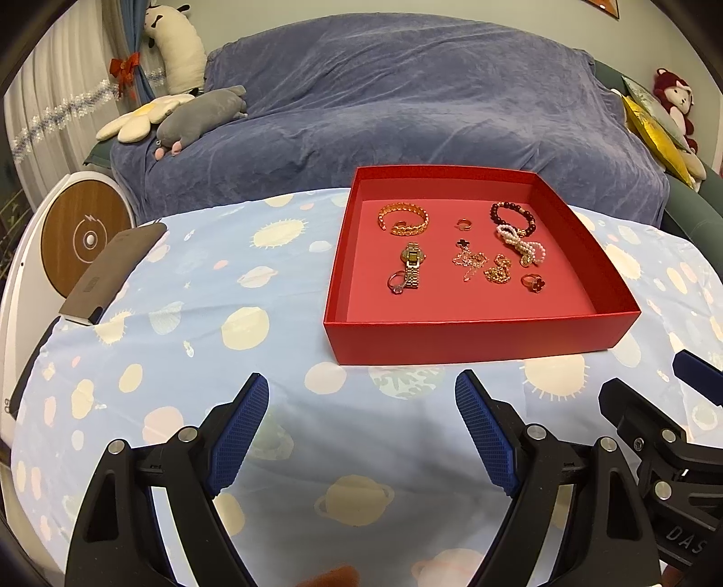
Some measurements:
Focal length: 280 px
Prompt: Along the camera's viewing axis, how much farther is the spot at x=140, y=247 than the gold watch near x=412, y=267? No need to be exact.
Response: 75 mm

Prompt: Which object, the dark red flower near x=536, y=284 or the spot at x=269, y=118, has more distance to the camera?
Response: the spot at x=269, y=118

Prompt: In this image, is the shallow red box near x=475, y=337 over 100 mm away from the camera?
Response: yes

